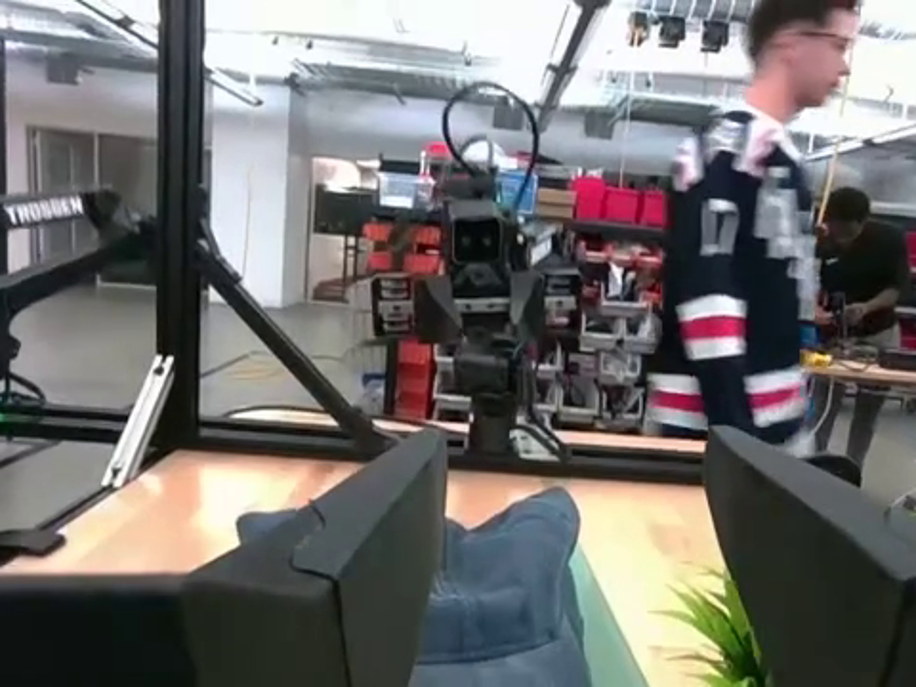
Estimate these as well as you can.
Looking at this wrist-camera photo, should the end effector go up or down to be pointed right at the cloth at (502, 613)?
Down.
Suppose you drive the end effector forward by 17 centimetres. Would you still come up short of the cloth at (502, 613)? Yes or no?
No.
How far left/right must the TCP travel to sit in line with the cloth at (502, 613), in cm?
Left: 1.5 centimetres.
